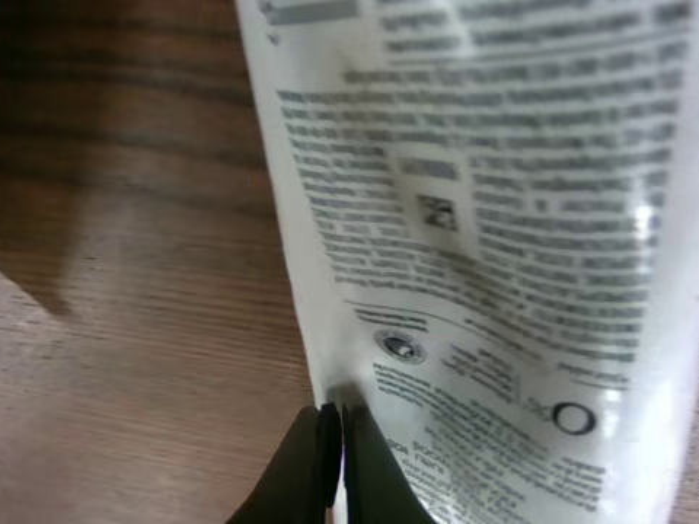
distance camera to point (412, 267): 9.1 centimetres
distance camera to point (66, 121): 9.2 centimetres
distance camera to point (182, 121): 9.0 centimetres
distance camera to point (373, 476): 6.6 centimetres
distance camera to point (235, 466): 13.2 centimetres
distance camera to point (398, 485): 6.4 centimetres
